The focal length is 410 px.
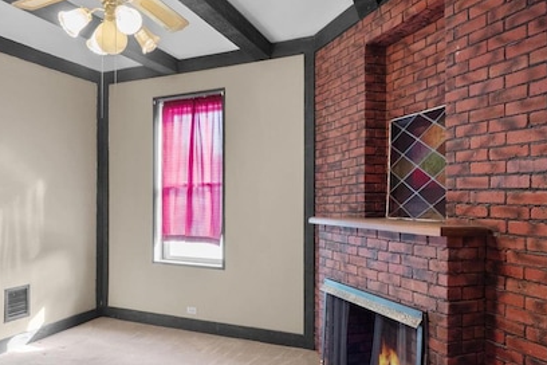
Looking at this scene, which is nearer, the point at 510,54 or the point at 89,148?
the point at 510,54

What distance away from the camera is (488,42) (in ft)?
7.52

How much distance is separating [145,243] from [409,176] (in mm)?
2888

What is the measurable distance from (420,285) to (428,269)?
0.11 meters

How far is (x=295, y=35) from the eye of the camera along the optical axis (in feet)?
12.8

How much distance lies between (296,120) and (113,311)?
9.88 ft

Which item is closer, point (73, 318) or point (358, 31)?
point (358, 31)

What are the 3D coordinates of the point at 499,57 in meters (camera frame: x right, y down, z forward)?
(1.12, -0.62, 2.23)

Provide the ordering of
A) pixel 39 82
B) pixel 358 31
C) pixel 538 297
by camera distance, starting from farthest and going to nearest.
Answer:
pixel 39 82, pixel 358 31, pixel 538 297

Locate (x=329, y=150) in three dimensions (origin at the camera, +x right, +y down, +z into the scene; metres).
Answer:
(0.48, -0.27, 3.72)

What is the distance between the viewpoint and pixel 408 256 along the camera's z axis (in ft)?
7.78

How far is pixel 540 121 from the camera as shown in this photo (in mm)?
2024

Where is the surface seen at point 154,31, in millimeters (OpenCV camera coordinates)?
(-1097, -1372, 3799)

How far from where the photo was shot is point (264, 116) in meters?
4.09

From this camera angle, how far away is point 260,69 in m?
4.12

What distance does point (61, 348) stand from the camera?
362 cm

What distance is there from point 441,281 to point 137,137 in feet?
11.8

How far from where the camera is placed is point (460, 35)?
8.04ft

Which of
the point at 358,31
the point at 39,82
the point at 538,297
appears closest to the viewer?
the point at 538,297

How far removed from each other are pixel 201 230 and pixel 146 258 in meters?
0.74

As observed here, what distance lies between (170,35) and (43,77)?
138 centimetres

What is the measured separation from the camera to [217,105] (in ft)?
14.2

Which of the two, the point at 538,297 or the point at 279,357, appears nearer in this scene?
the point at 538,297
